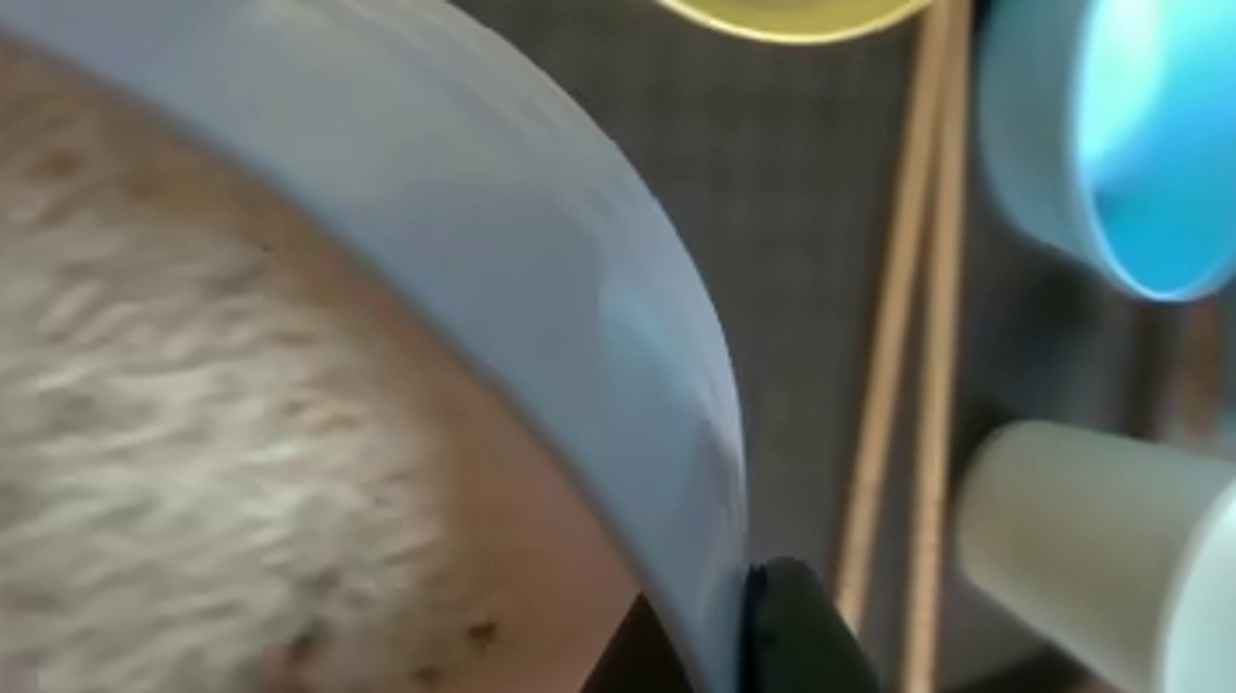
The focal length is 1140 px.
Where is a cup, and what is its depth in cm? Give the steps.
Position in the image: (1143, 544)
Edge pixels: (1106, 678), (1160, 446)
Size in pixels = sqrt((1160 - 1106)^2 + (678 - 446)^2) = 238 px
True size: about 6.7 cm
Depth = focal length * true size / size in pixels = 1140 * 6.7 / 238 = 32.1 cm
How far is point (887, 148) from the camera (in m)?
0.322
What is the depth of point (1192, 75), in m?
0.376
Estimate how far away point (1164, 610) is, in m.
0.294
